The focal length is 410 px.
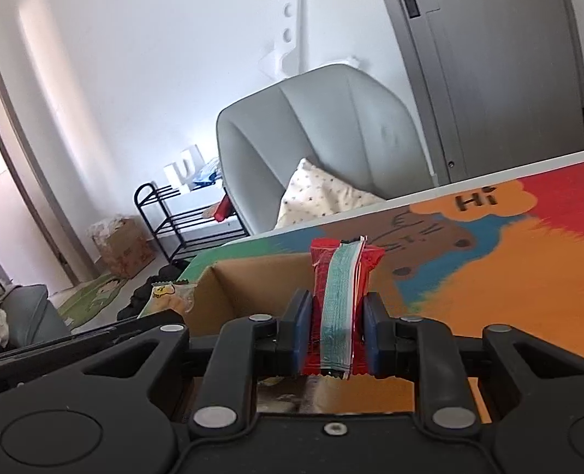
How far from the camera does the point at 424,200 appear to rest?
0.524 metres

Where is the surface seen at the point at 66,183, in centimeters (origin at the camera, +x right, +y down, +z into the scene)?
(-159.5, -33.8, 253.9)

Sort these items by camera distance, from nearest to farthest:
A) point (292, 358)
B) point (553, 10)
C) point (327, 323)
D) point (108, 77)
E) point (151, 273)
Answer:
1. point (292, 358)
2. point (327, 323)
3. point (553, 10)
4. point (108, 77)
5. point (151, 273)

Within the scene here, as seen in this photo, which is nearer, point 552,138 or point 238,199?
point 238,199

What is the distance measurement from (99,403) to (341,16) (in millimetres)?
1906

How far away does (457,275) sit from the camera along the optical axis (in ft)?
1.231

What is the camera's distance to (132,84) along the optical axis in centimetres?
209.0

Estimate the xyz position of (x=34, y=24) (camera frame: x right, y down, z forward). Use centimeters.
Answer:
(-174.2, -131.7, 200.7)

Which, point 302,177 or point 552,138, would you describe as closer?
point 302,177

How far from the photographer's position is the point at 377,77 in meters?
1.764

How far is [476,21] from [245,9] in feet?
3.566

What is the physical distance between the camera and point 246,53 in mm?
1847

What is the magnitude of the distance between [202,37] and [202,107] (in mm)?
375

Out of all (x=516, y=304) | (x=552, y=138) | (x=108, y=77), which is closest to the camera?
(x=516, y=304)

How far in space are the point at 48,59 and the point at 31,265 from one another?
1.555 metres

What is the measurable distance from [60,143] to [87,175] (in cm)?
31.1

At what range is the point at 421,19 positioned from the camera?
1567 millimetres

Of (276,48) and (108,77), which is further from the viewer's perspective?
(108,77)

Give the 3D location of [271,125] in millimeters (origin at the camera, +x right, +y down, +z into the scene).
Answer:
(-50, -258, 921)

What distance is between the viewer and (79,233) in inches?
104.09

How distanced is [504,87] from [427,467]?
199.6 cm

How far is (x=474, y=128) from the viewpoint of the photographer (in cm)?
177.9

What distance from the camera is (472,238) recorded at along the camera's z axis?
41.3cm
